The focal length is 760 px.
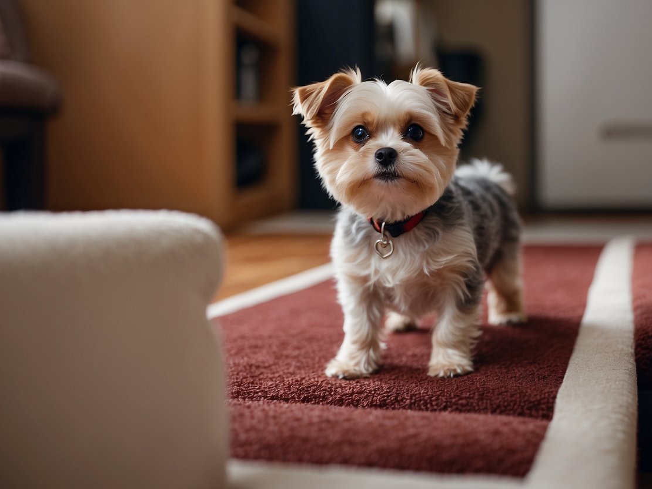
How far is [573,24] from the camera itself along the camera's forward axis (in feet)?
17.0

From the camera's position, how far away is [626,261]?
8.16ft

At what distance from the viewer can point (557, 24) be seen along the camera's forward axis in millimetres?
5211

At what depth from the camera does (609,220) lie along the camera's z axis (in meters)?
4.62

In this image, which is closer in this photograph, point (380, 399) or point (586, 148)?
point (380, 399)

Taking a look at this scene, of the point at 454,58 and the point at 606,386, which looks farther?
the point at 454,58

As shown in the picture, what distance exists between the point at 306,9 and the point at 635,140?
2.38 metres

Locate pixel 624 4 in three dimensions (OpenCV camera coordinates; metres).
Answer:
(1.98, -1.59, 5.00)

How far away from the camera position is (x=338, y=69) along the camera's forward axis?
448cm

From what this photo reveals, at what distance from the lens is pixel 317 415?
104cm

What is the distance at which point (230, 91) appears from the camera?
12.1ft

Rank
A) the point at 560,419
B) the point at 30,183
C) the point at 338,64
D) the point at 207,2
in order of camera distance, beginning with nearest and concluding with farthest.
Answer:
the point at 560,419 → the point at 30,183 → the point at 207,2 → the point at 338,64

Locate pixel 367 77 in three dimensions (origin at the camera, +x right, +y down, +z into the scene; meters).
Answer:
(0.23, -0.92, 4.16)

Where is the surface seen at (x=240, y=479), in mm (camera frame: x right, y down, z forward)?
(-97, 267, 864)

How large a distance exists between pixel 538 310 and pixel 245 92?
2851mm

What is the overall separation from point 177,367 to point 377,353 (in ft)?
2.11

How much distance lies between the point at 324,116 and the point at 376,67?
11.7 ft

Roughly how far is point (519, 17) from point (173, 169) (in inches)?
117

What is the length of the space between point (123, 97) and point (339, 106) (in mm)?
2554

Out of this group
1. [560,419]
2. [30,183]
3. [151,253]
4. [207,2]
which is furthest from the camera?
[207,2]

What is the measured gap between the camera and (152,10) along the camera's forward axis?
3.55 metres

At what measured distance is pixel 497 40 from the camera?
18.0ft
